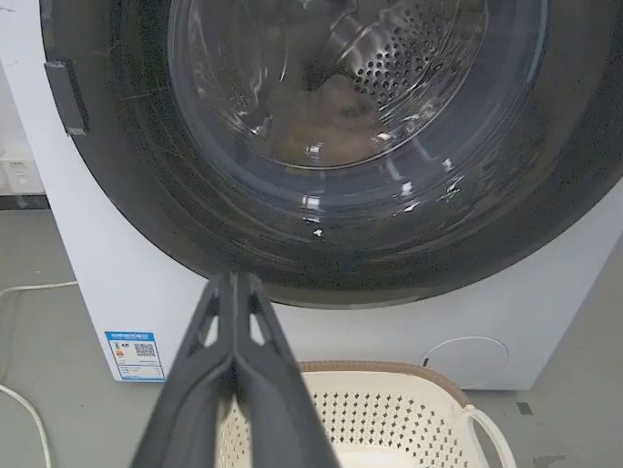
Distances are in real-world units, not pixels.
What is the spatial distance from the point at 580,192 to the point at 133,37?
0.392 metres

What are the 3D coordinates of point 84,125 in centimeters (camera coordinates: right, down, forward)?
(-19.5, -9.4, 36.3)

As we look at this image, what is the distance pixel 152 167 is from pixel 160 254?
4.86 inches

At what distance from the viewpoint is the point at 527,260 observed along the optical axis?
51.8cm

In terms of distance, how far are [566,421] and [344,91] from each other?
563 millimetres

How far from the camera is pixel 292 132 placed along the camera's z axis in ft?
1.494

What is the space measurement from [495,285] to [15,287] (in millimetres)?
863

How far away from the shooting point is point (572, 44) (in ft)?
1.178

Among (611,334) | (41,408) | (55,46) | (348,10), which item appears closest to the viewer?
(55,46)

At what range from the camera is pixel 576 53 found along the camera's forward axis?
14.18 inches

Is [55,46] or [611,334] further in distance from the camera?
[611,334]

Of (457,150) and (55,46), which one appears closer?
(55,46)

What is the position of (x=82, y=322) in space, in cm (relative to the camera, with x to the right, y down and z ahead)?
(-41.9, 16.2, 75.7)

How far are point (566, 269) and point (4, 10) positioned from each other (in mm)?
607

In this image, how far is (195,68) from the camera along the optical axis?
40.1cm

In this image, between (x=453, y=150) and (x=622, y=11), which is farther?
(x=453, y=150)

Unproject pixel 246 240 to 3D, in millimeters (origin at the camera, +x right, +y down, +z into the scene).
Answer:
(-66, 7, 442)

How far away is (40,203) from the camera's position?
1053 mm

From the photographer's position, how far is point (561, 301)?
558 mm

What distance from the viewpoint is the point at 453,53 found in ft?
1.356

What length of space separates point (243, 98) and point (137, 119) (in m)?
0.104

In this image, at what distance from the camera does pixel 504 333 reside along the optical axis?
587 mm

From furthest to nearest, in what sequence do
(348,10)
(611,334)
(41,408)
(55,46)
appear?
(611,334), (41,408), (348,10), (55,46)
